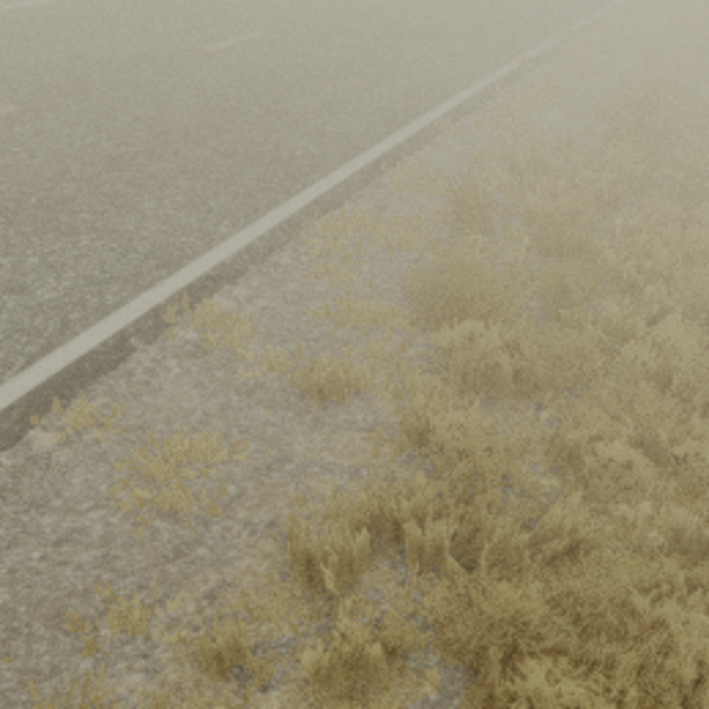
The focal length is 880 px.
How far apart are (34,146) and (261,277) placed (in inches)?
131

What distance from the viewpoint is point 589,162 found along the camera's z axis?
39.5 ft

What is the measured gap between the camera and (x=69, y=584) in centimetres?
515

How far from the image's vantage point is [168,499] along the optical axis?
225 inches

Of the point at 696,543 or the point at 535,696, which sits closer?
the point at 535,696

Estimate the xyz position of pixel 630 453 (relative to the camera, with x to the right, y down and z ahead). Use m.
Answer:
(1.88, 0.65, 5.77)

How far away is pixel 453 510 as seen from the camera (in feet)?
17.7

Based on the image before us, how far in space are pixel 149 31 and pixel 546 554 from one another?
499 inches

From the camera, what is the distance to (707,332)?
333 inches

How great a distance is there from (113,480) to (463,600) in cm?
260

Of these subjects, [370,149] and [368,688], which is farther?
[370,149]

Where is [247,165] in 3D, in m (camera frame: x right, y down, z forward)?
(-1.05, -1.95, 10.89)

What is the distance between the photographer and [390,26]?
715 inches

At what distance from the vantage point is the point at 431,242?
31.8ft

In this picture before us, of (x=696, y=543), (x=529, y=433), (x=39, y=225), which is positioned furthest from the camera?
(x=39, y=225)

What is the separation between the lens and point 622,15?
923 inches

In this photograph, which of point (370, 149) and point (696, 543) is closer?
point (696, 543)

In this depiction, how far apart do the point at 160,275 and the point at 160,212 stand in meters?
1.32

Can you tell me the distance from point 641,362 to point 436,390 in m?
2.14

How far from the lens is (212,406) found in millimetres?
6841

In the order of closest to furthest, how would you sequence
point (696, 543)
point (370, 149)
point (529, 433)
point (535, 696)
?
1. point (535, 696)
2. point (696, 543)
3. point (529, 433)
4. point (370, 149)

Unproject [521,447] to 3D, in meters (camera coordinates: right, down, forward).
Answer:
(1.23, 0.67, 6.38)

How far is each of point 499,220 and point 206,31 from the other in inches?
319
